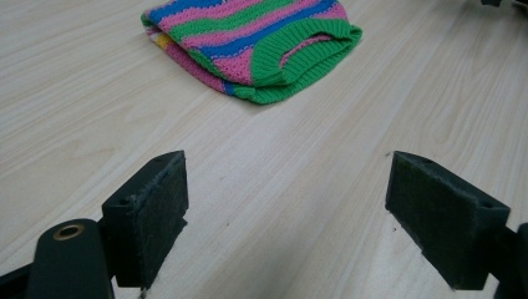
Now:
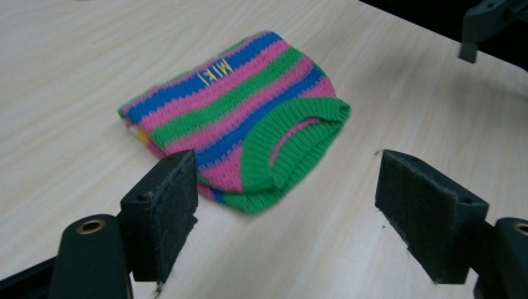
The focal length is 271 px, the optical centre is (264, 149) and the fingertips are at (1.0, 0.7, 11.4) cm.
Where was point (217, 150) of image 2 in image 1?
[230, 48]
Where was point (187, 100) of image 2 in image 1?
[204, 10]
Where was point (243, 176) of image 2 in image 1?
[253, 69]
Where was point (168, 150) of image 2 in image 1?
[184, 42]
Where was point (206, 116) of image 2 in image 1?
[220, 25]
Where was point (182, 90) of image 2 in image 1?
[200, 2]
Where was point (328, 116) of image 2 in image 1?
[338, 34]
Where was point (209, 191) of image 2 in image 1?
[221, 83]
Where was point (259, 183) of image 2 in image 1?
[268, 77]
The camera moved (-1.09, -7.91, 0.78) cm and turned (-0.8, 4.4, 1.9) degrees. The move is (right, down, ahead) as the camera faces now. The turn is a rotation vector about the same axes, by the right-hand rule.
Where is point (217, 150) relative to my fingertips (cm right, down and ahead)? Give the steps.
Match in image 1: (230, 48)
Lens distortion: small
Corrected for the turn = (230, 48) rotated by (0.8, -4.4, -1.9) degrees = (205, 44)
Disparity in y = 44 - 150 = -106 px
Pixels from centre = 44 - 149 = -105 px
Depth = (focal length * move down - pixels from centre * move ahead) / disparity = (271 * (-7.91) - (-105) * 0.78) / (-106) = (-2143.61 - (-81.9)) / (-106) = -2061.71 / (-106) = 19.5 cm
Right of the camera = (x - centre x) * depth / focal length = (217 - 264) * 19.5 / 271 = -3.4 cm
Down from the camera = (y - centre y) * depth / focal length = (150 - 149) * 19.5 / 271 = 0.1 cm
Offset = (right, down, depth) - fingertips = (-3.4, 0.1, 19.5) - (1.0, 0.7, 11.4) = (-4.4, -0.6, 8.1) cm
Between the fingers? no
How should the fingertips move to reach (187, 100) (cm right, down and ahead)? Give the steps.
Match in image 1: (204, 10)
Lens distortion: small
Corrected for the turn = (204, 10) rotated by (0.8, -4.4, -1.9) degrees = (176, 5)
Disparity in y = 5 - 100 = -95 px
Pixels from centre = 5 - 149 = -144 px
Depth = (focal length * move down - pixels from centre * move ahead) / disparity = (271 * (-7.91) - (-144) * 0.78) / (-95) = (-2143.61 - (-112.32)) / (-95) = -2031.29 / (-95) = 21.4 cm
Right of the camera = (x - centre x) * depth / focal length = (187 - 264) * 21.4 / 271 = -6.1 cm
Down from the camera = (y - centre y) * depth / focal length = (100 - 149) * 21.4 / 271 = -3.9 cm
Offset = (right, down, depth) - fingertips = (-6.1, -3.9, 21.4) - (1.0, 0.7, 11.4) = (-7.1, -4.6, 10.0) cm
Between the fingers? no
